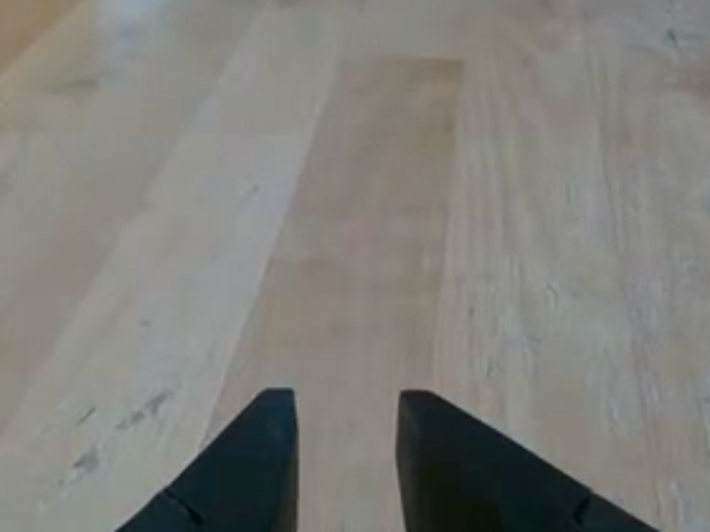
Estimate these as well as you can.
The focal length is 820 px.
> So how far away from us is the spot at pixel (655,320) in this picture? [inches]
8.2 in
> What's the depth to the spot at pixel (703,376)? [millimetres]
195 mm
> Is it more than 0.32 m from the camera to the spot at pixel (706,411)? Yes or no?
no
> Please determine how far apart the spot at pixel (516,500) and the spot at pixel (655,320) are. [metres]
0.147 m
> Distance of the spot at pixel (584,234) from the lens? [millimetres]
239 mm
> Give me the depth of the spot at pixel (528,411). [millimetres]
186 mm
